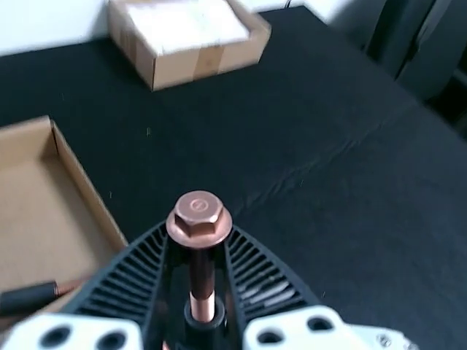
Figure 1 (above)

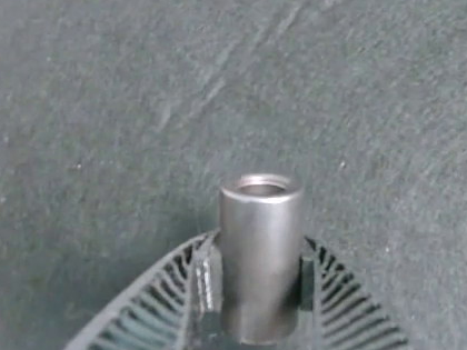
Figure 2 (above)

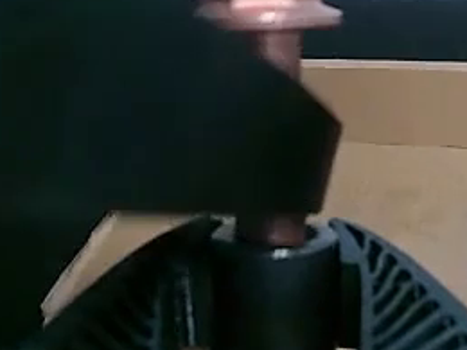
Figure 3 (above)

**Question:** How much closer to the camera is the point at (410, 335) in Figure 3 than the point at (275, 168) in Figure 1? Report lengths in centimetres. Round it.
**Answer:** 27 centimeters

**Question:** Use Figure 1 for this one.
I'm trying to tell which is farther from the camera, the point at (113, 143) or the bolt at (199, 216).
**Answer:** The point at (113, 143)

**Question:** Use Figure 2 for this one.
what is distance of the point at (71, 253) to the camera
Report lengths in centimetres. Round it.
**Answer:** About 18 centimeters

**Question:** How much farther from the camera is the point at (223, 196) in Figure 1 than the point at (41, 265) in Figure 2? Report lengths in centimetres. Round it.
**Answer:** 15 centimeters

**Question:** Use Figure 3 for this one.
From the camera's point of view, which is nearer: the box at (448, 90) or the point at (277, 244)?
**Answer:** The point at (277, 244)

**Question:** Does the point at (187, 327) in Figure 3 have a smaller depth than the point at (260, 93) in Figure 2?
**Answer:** Yes

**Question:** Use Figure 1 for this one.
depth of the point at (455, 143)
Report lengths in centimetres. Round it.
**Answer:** About 50 centimeters

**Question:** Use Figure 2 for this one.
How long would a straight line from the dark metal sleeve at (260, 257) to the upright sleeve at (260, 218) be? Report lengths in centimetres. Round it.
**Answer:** About 1 centimeter

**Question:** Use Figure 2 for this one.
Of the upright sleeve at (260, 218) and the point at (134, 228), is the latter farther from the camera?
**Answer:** Yes

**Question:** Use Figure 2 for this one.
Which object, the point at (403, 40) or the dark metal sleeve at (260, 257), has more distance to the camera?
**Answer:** The point at (403, 40)

